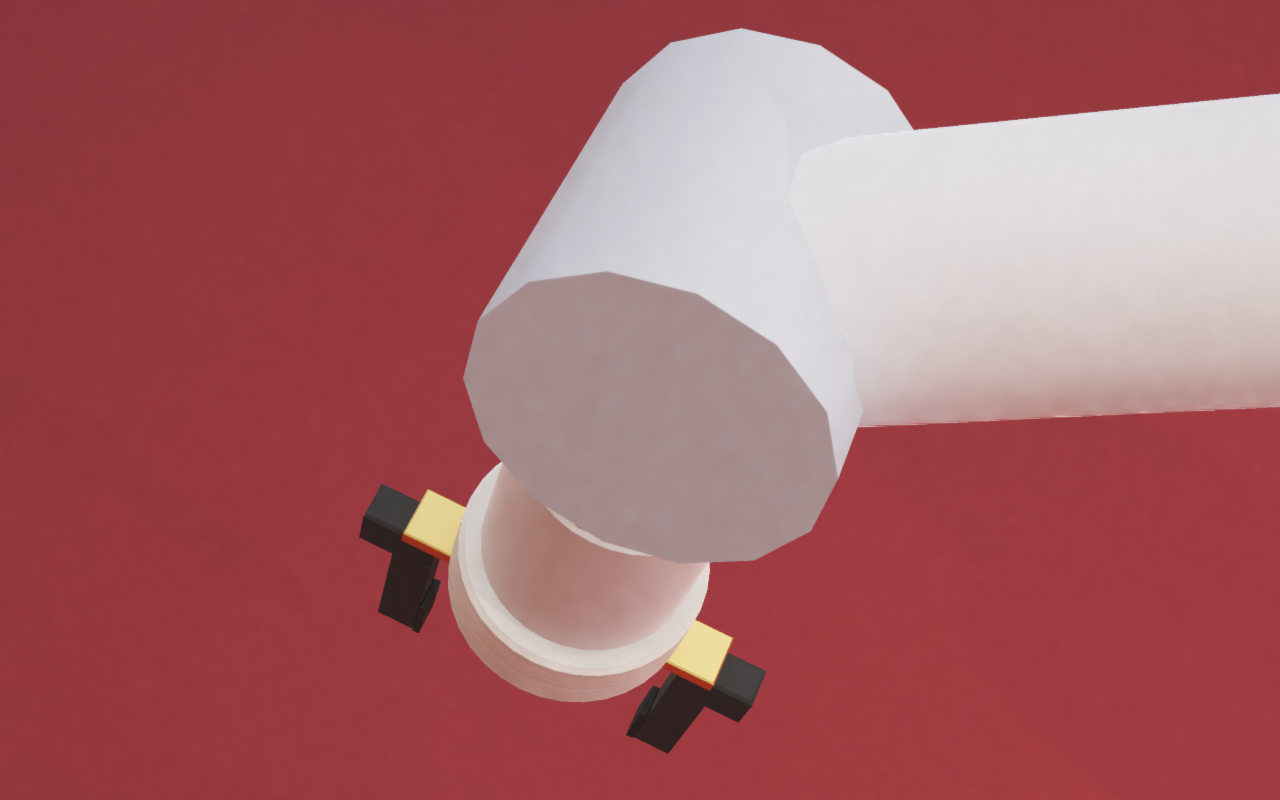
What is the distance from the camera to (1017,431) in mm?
834

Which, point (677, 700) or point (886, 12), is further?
point (886, 12)

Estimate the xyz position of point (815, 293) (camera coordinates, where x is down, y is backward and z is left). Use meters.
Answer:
(-0.020, -0.355, -0.034)

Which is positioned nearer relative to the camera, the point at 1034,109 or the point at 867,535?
the point at 867,535

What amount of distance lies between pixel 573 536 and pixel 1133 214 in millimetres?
164

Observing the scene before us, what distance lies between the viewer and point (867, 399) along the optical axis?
36.9 cm

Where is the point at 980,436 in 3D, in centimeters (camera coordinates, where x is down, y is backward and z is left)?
(1.6, -83.1, -15.2)

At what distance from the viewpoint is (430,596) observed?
0.589 metres

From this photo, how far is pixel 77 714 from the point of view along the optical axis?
0.718m

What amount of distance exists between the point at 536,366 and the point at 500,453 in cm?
2.9

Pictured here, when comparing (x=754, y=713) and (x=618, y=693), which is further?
(x=754, y=713)

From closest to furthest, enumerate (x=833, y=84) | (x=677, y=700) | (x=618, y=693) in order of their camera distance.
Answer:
1. (x=833, y=84)
2. (x=618, y=693)
3. (x=677, y=700)

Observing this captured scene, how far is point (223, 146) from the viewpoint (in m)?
0.973

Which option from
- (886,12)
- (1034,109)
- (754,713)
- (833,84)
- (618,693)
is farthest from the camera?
(886,12)

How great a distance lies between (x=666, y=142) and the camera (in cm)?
37.2

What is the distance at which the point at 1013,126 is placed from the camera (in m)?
0.366

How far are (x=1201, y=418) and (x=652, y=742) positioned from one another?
1.187ft

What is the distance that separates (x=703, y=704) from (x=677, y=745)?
0.521ft

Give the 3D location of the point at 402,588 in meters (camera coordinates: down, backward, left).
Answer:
(0.059, -0.581, 0.074)

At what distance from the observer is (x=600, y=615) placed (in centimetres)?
48.1

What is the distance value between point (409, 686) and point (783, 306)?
1.381ft

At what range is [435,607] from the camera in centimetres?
75.8

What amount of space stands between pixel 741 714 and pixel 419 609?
11.0 centimetres
